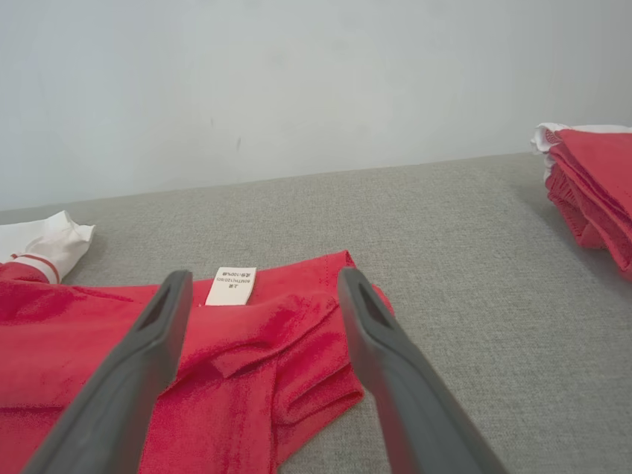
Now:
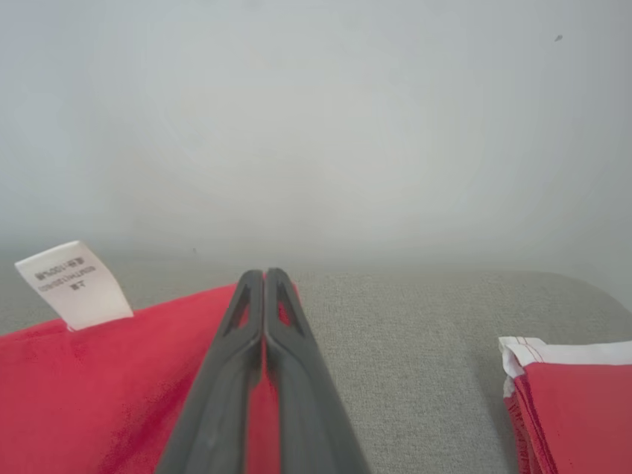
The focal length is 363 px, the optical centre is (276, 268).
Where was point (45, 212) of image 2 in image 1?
[104, 176]
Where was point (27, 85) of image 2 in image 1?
[92, 51]
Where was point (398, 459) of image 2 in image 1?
[450, 243]
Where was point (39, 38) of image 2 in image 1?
[102, 7]
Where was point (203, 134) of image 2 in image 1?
[239, 74]
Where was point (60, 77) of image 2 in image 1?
[119, 39]
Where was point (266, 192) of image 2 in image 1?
[298, 125]
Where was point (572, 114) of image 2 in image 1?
[569, 2]
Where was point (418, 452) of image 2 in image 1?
[469, 238]
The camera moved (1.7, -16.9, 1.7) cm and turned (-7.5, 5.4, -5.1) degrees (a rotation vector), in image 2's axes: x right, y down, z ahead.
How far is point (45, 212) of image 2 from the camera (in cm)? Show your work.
In image 1: (104, 176)
Lens distortion: small
With the camera's turn undone = (104, 176) rotated by (7.5, -5.4, 5.1) degrees = (63, 99)
Shift in y = 99 - 212 = -113 px
Pixels from centre = 99 - 268 = -169 px
Depth = (focal length · move down - pixels from centre · move ahead) / shift = (363 · (-16.9) - (-169) · 1.7) / (-113) = (-6134.7 - (-287.3)) / (-113) = -5847.4 / (-113) = 51.7 cm
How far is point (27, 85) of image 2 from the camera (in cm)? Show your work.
In image 1: (92, 51)
Lens distortion: small
With the camera's turn undone = (92, 51) rotated by (7.5, -5.4, 5.1) degrees = (51, -55)
Shift in y = -55 - 85 = -140 px
Pixels from centre = -55 - 268 = -323 px
Depth = (focal length · move down - pixels from centre · move ahead) / shift = (363 · (-16.9) - (-323) · 1.7) / (-140) = (-6134.7 - (-549.1)) / (-140) = -5585.6 / (-140) = 39.9 cm
